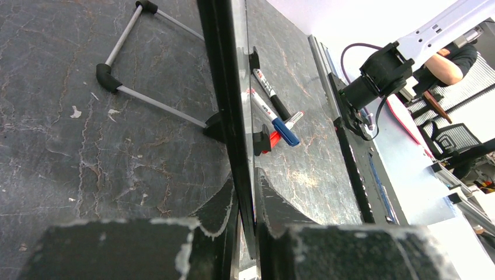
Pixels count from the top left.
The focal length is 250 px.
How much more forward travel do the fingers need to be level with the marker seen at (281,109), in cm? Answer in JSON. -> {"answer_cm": 18.6}
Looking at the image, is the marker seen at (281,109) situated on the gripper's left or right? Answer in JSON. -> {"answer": "right"}
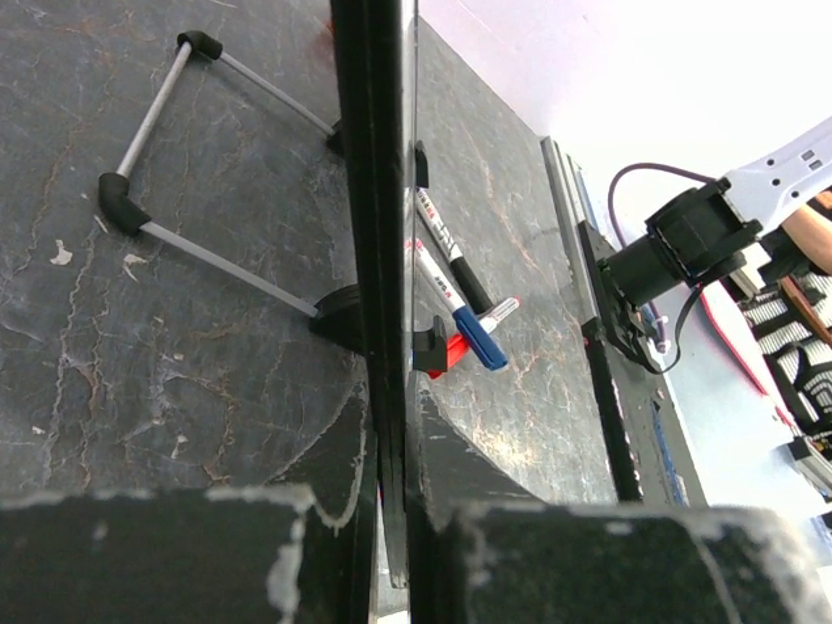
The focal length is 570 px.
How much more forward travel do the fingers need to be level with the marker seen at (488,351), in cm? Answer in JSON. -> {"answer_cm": 10.8}
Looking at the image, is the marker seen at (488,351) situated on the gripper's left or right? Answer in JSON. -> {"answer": "right"}
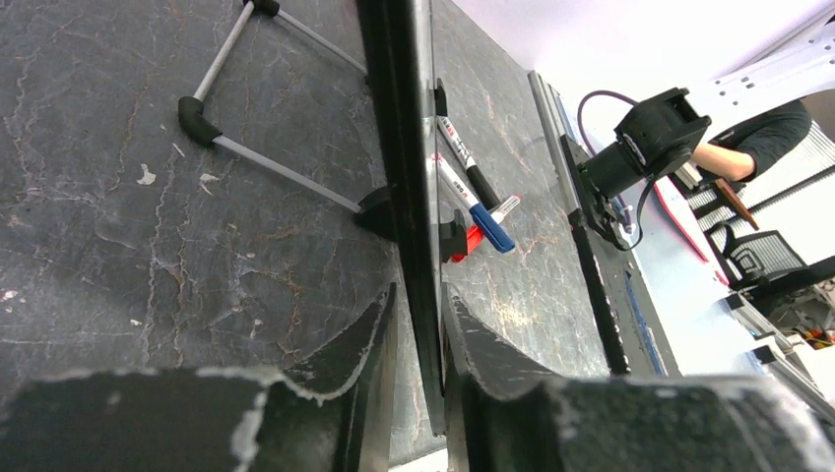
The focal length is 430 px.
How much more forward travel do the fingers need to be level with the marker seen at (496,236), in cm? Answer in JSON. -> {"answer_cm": 11.6}
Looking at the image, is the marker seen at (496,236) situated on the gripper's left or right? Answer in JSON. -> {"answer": "right"}
